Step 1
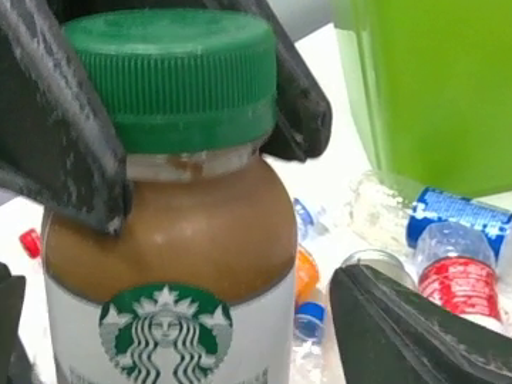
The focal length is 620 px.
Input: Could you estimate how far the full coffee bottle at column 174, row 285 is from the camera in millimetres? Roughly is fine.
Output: About 102 mm.
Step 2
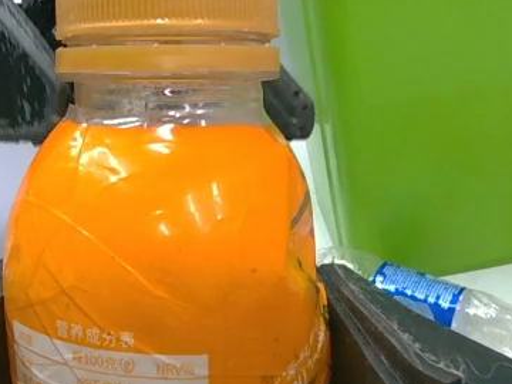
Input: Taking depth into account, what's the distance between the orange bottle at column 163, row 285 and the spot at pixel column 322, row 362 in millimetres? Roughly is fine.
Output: About 37 mm apart.
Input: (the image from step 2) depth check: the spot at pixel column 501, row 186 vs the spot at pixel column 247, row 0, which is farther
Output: The spot at pixel column 501, row 186 is more distant.
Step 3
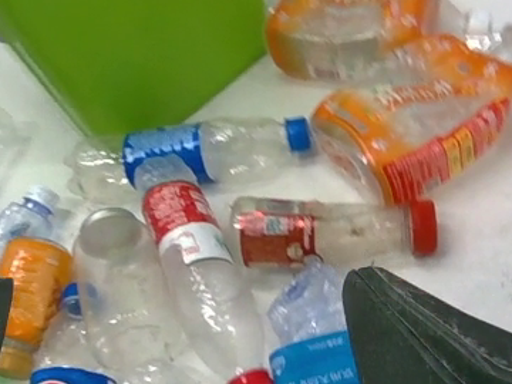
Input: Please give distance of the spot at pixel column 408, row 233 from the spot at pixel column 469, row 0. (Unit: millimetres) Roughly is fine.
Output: 295 mm
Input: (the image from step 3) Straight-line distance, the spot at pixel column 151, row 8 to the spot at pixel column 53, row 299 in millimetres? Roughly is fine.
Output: Close to 273 mm.
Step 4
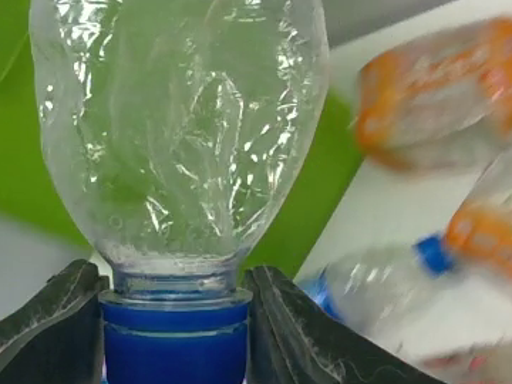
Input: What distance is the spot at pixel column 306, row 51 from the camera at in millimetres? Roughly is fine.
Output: Depth: 124 mm.
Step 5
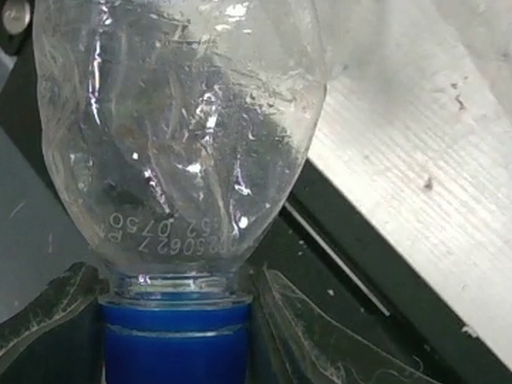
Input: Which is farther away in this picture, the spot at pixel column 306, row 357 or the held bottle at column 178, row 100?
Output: The held bottle at column 178, row 100, I'd say.
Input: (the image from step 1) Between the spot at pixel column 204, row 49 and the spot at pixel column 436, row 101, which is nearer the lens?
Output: The nearer one is the spot at pixel column 204, row 49.
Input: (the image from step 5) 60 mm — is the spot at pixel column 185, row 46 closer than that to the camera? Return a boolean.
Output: False
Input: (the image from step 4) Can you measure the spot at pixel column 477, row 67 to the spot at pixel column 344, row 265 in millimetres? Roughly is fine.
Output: About 182 mm.
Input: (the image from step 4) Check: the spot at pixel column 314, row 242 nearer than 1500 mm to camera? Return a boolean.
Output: True
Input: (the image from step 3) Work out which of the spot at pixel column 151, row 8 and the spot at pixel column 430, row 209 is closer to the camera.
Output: The spot at pixel column 430, row 209 is closer to the camera.
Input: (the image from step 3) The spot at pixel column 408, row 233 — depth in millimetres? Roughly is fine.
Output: I'd estimate 455 mm.
